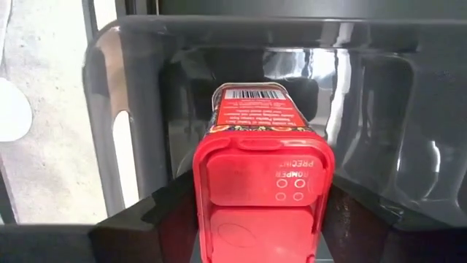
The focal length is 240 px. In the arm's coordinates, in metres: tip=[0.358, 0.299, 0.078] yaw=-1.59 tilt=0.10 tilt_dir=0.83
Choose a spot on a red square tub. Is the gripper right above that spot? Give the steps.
Red square tub: pixel (259, 183)
Going straight down, the gripper lands at: (257, 174)
Error right in the picture: about 0.001 m
Error up in the picture: about 0.012 m, ignoring height (the point only appears below the landing spot because of the viewpoint)
Picture right, in the arm's axes = (cos(yaw), sin(yaw)) = (cos(-1.59), sin(-1.59)) = (-0.019, -1.000)
Picture up, in the arm's axes = (-sin(yaw), cos(yaw)) = (1.000, -0.019)
Move = error right * picture right + error up * picture up = 0.001 * (-0.019, -1.000) + 0.012 * (1.000, -0.019) = (0.012, -0.001) m
Goal = tip + move = (0.358, 0.299) + (0.012, -0.001) = (0.370, 0.298) m
Length of the move = sqrt(0.012^2 + (-0.001)^2) = 0.012 m
Lined up (within 0.02 m)? 0.012 < 0.02, so yes
